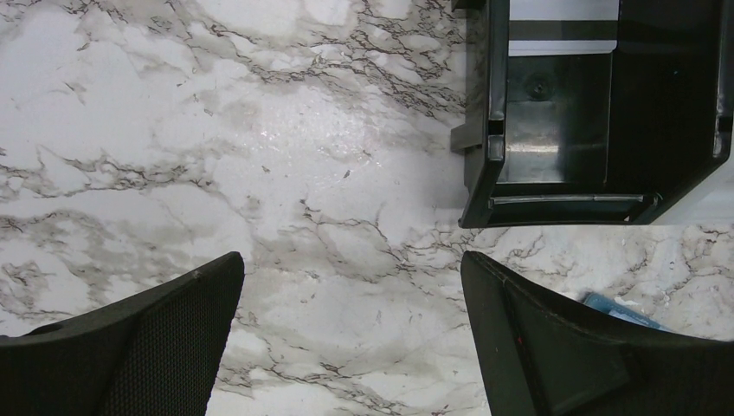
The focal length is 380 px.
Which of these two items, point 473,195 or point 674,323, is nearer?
point 473,195

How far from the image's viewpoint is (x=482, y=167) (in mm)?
189

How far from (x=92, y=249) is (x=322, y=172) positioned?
0.17 m

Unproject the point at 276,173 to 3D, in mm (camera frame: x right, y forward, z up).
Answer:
(-65, 257, 27)

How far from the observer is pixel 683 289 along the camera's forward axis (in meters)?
0.27

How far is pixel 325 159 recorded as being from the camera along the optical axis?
257 millimetres

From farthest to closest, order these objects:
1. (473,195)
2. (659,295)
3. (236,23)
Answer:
1. (659,295)
2. (236,23)
3. (473,195)

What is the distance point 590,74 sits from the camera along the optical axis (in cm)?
24.9

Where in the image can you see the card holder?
(617,309)

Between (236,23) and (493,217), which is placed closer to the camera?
(493,217)

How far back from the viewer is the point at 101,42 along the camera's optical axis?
24.6 cm

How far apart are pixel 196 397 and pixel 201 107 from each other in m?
0.20

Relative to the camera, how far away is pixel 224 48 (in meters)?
0.25

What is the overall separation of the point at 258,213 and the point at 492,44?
0.18 m

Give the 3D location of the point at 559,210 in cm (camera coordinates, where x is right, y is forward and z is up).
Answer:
(11.0, 21.7, 0.2)

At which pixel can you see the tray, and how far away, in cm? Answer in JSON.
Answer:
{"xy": [480, 173], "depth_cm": 19.1}

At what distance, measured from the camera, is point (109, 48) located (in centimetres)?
24.7

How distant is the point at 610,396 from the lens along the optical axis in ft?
0.20

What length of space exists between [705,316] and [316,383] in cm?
29.0
